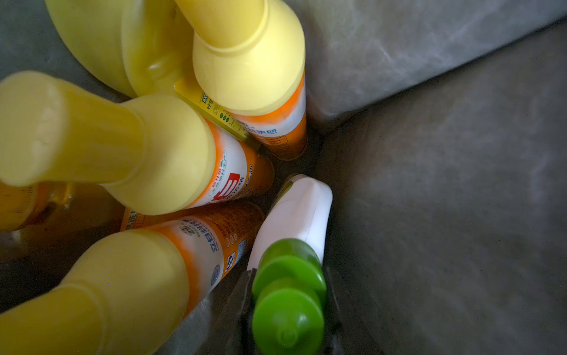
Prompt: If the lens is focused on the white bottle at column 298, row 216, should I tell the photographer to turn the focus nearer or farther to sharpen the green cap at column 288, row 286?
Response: Nearer.

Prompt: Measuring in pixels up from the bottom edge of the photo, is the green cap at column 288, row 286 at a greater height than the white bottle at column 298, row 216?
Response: No.

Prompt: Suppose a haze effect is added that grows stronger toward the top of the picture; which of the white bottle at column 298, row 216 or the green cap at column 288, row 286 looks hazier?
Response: The white bottle.

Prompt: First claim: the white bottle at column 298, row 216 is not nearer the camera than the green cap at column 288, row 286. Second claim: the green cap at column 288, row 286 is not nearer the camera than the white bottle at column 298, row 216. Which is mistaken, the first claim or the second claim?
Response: The second claim.

